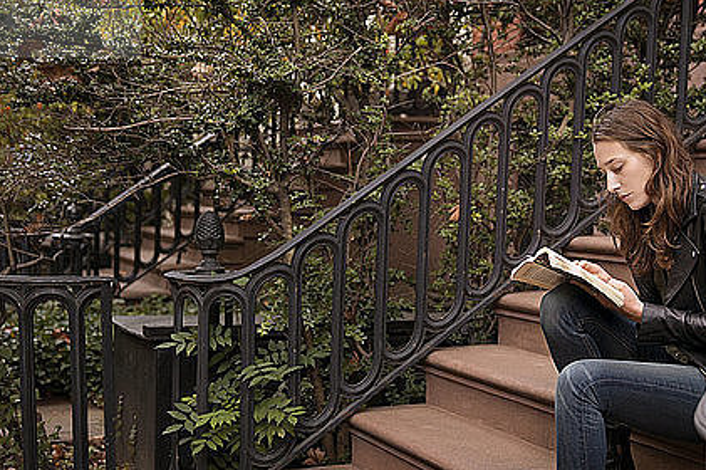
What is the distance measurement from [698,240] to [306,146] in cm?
257

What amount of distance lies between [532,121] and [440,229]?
87 centimetres

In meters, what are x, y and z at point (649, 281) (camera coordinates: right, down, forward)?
(0.93, 0.14, 2.91)

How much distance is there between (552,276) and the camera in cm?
302

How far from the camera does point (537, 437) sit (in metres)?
3.54

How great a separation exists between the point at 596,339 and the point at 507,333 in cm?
135

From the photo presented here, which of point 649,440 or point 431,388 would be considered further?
point 431,388

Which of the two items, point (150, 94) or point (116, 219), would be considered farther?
point (116, 219)

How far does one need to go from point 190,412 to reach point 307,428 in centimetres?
51

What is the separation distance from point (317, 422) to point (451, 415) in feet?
1.92

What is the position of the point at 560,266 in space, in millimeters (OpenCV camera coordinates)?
(634, 94, 2830)

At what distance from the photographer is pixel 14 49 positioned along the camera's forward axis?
18.9 feet

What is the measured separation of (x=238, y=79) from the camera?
4.66 m

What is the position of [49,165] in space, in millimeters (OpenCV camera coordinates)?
(-1649, -376, 5186)

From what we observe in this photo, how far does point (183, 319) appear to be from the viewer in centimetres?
414

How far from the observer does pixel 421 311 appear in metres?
4.20

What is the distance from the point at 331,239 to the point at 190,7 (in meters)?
1.89

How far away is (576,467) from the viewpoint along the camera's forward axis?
2605 millimetres

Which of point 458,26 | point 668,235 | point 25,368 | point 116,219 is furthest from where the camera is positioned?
point 116,219

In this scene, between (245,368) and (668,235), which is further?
(245,368)

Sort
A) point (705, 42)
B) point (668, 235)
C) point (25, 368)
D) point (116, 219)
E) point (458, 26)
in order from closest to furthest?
point (668, 235) → point (25, 368) → point (705, 42) → point (458, 26) → point (116, 219)

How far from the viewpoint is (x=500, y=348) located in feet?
14.2

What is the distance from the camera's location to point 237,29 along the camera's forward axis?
16.2 feet
